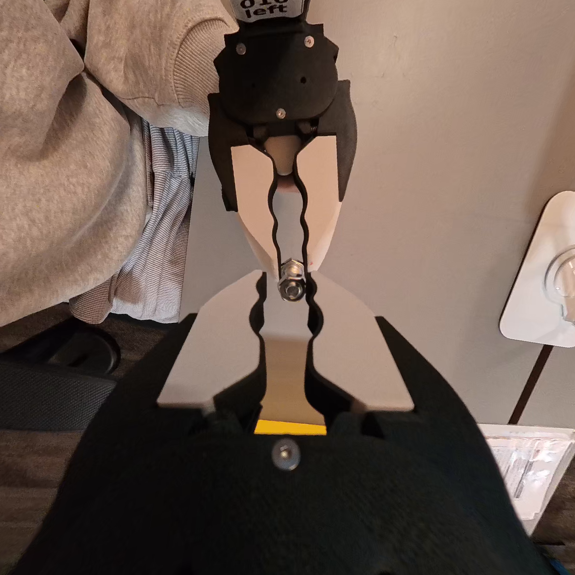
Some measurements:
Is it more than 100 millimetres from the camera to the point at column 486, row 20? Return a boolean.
true

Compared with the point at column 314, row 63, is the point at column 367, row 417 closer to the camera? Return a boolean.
true

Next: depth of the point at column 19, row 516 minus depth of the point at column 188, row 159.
Compared with the point at column 188, row 159, the point at column 19, row 516 is farther from the lens by 861 millimetres.

